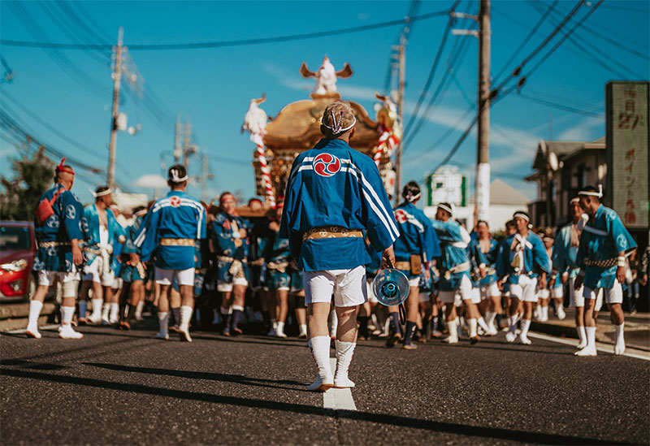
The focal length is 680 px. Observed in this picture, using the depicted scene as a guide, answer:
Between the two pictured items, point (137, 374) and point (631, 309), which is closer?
point (137, 374)

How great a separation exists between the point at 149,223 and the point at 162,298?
0.96 meters

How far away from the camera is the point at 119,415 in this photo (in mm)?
3670

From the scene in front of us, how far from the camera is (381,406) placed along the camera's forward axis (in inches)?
160

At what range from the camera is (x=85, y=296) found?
1056 cm

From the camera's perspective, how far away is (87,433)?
3270 millimetres

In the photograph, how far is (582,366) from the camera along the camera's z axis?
6.57 m

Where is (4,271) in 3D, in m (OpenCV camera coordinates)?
(-5.08, 0.77, 10.71)

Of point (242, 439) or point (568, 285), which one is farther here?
point (568, 285)

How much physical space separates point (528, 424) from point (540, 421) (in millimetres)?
133

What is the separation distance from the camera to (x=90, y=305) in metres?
13.3

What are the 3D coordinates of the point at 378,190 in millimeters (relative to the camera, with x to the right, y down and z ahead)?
(373, -228, 4742)

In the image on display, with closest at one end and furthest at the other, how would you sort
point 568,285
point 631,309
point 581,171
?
point 568,285 → point 631,309 → point 581,171

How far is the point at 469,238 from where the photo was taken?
988cm

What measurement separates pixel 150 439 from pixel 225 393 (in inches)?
48.1

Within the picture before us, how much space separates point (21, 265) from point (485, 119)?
391 inches

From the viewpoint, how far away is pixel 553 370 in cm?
629

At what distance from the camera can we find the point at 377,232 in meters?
4.75

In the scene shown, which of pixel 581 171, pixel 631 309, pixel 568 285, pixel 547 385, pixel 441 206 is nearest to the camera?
pixel 547 385

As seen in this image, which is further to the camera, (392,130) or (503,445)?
(392,130)

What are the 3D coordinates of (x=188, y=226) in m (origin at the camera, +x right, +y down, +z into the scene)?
(-1.64, 0.04, 8.12)

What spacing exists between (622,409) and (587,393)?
64cm

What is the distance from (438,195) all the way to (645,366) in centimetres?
1400
